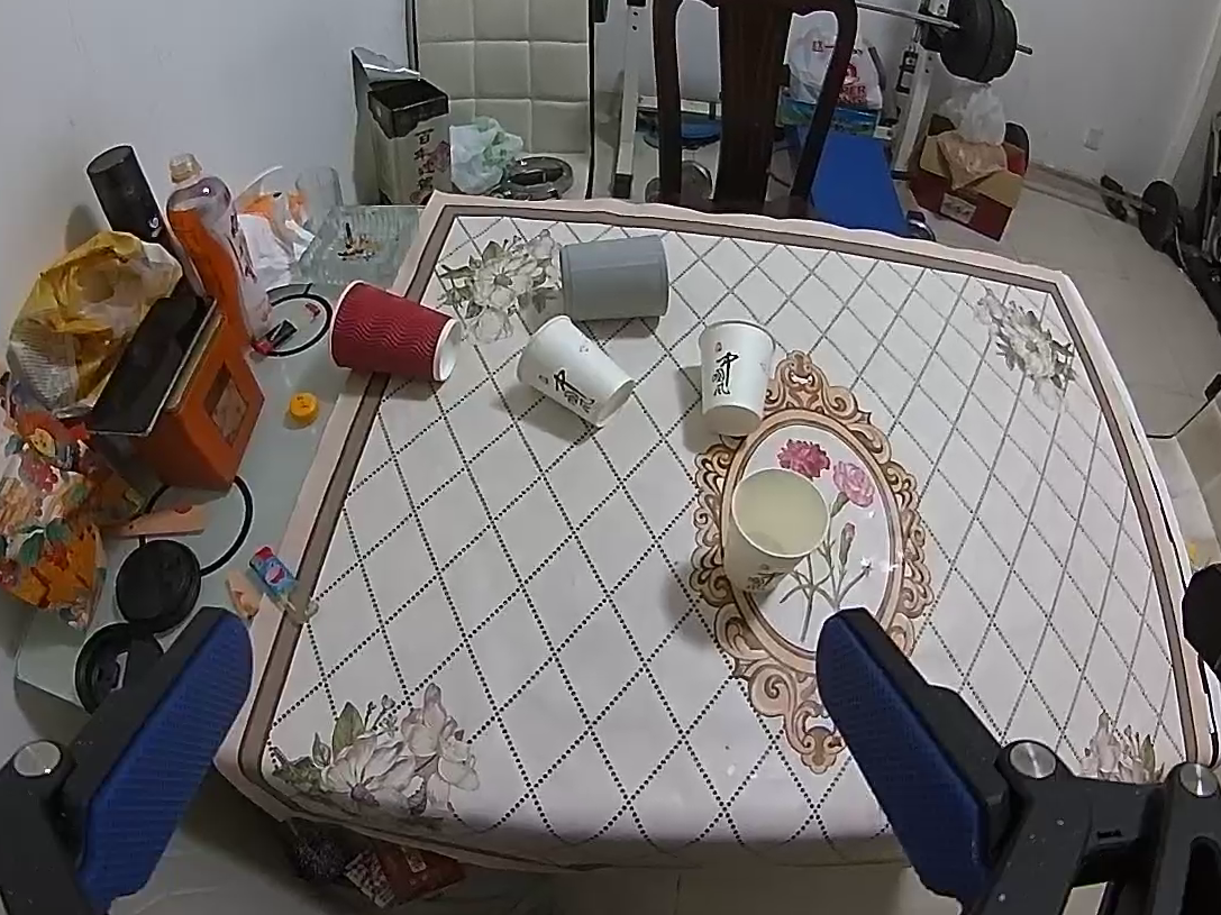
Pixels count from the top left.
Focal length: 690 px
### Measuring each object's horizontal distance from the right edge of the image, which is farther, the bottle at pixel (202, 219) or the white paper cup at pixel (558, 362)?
The bottle

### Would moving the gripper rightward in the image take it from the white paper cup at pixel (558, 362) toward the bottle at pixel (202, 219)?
No

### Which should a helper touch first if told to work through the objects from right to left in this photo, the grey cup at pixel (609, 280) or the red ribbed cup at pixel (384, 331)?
The grey cup

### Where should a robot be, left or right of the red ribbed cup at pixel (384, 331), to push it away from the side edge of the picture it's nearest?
Left

